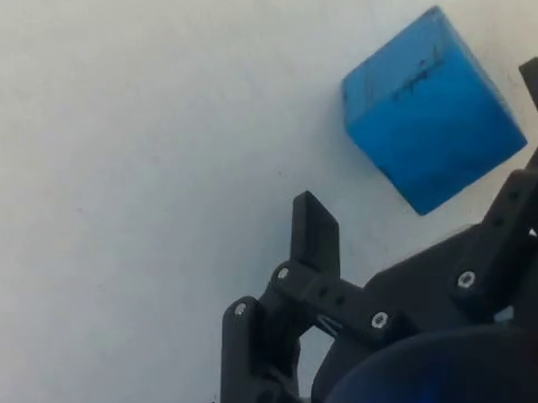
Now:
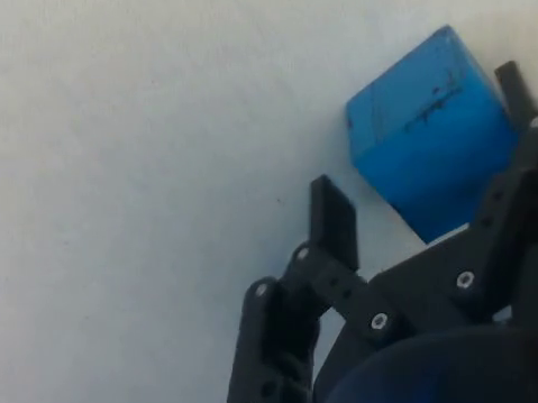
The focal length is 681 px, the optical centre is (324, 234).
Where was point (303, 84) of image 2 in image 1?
[303, 62]
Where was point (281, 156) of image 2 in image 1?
[281, 130]
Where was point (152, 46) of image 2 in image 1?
[162, 24]
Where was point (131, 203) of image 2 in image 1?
[141, 173]
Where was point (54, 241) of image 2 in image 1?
[68, 209]
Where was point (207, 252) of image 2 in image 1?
[211, 221]
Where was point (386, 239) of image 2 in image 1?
[380, 211]
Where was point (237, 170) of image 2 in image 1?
[240, 142]
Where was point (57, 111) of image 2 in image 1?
[74, 84]
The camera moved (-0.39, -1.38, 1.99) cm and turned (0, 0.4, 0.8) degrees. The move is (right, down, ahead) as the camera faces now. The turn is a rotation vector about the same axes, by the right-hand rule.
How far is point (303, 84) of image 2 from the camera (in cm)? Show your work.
Same point in image 1: (303, 62)
Lens distortion: small
Without the rotation = (303, 62) rotated by (0, -0.4, -0.8) degrees = (296, 62)
Disparity in y = 62 - 84 = -22 px
Pixels from centre = 62 - 234 = -172 px
Depth = (focal length · move down - pixels from centre · move ahead) / disparity = (681 · (-1.38) - (-172) · 1.99) / (-22) = (-939.78 - (-342.28)) / (-22) = -597.5 / (-22) = 27.2 cm
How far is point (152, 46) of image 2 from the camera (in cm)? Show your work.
Same point in image 1: (162, 24)
Lens distortion: small
Without the rotation = (162, 24) rotated by (0, -0.4, -0.8) degrees = (154, 26)
Disparity in y = 26 - 46 = -20 px
Pixels from centre = 26 - 234 = -208 px
Depth = (focal length · move down - pixels from centre · move ahead) / disparity = (681 · (-1.38) - (-208) · 1.99) / (-20) = (-939.78 - (-413.92)) / (-20) = -525.86 / (-20) = 26.3 cm
